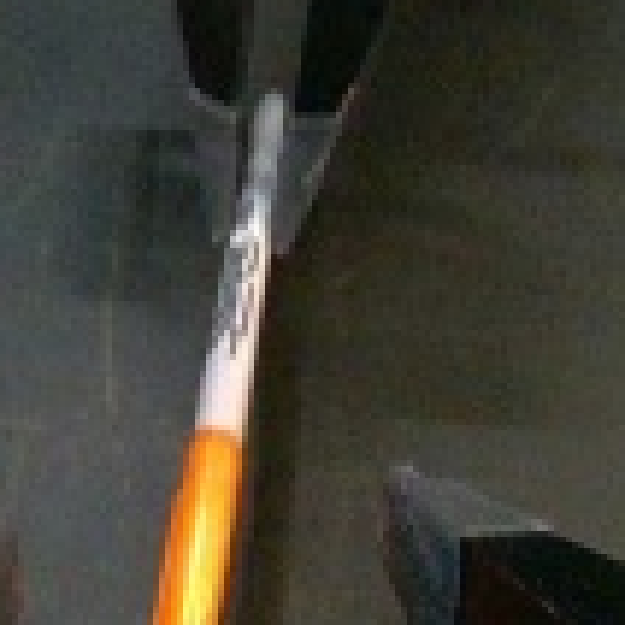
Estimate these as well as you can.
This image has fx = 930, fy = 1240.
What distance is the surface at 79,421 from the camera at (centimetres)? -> About 26.9 cm
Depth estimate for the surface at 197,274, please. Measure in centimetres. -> About 29.4 cm
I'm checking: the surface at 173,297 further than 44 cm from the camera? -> No
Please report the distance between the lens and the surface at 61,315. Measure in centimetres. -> About 28.2 cm
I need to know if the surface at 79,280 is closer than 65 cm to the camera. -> Yes
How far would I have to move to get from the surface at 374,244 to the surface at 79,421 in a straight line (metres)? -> About 0.105 m
